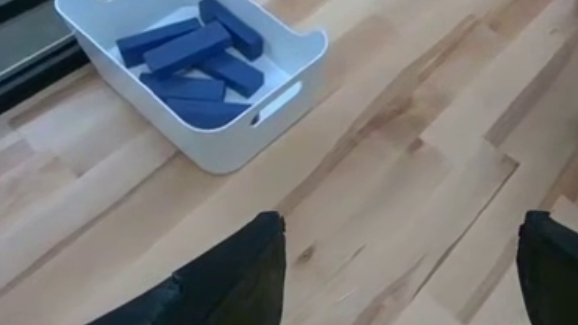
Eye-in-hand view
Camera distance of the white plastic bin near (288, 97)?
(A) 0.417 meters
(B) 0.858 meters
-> A
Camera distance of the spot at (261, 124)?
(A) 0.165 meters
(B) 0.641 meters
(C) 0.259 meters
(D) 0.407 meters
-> D
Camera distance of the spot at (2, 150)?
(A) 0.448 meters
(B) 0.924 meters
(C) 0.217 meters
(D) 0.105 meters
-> A
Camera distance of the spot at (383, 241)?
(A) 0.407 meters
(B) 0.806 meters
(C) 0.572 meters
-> A
